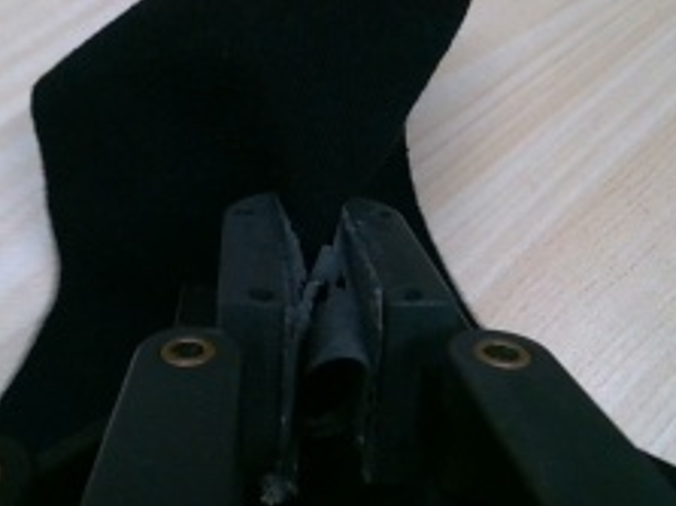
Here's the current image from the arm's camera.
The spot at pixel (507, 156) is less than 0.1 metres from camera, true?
no
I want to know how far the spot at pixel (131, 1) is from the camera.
165 millimetres
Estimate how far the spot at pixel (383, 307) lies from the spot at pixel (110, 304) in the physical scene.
66 millimetres
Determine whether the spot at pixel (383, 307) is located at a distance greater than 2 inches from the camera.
yes
